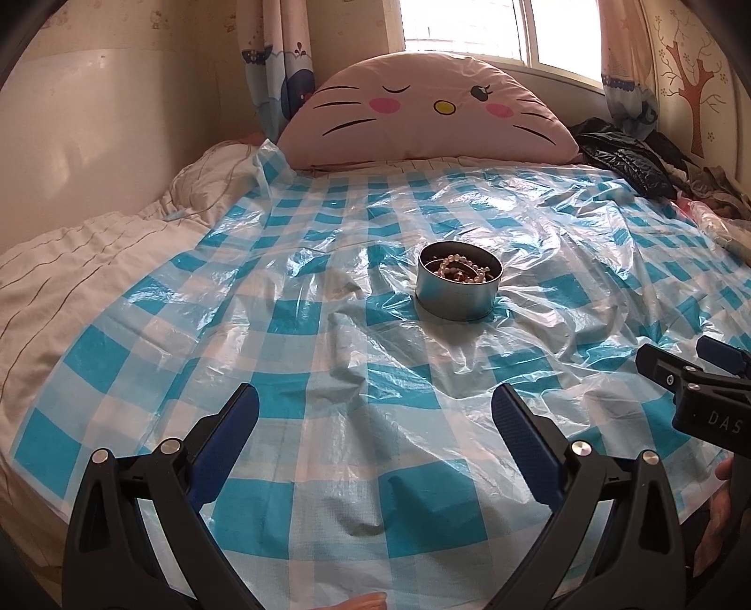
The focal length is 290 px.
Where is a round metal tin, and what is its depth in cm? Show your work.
Position in the image: (458, 297)
Endpoints: (417, 273), (497, 289)
Size in the image = √((497 − 417)² + (289 − 273)²) = 82 px
Real size ≈ 9.0 cm
Distance from the camera = focal length × real size / size in the image = 290 × 9.0 / 82 = 31.8 cm
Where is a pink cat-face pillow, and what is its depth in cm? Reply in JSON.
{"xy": [423, 112], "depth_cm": 77.8}
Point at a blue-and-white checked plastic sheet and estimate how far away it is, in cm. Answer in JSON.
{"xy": [329, 337], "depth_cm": 29.3}
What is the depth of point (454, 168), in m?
0.79
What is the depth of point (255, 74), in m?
0.69
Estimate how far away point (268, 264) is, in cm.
39.6
